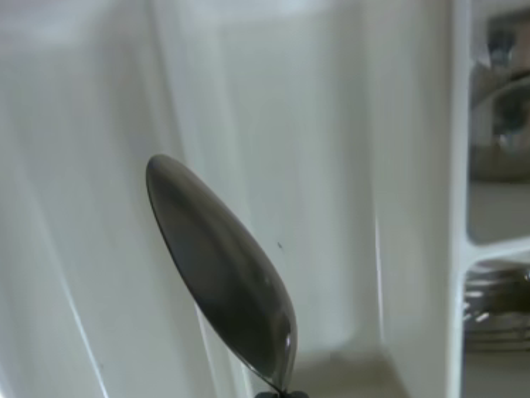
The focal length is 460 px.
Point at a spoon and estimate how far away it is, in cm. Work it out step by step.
Position in the image: (230, 275)
Edge pixels: (191, 292), (260, 246)
Size in the image = sqrt((260 - 191)^2 + (292 - 246)^2) = 83 px
True size: about 1.8 cm
Distance from the camera = focal length * true size / size in the image = 460 * 1.8 / 83 = 10.0 cm
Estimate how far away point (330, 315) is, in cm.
21.6
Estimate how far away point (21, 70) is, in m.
0.16
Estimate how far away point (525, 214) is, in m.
0.17
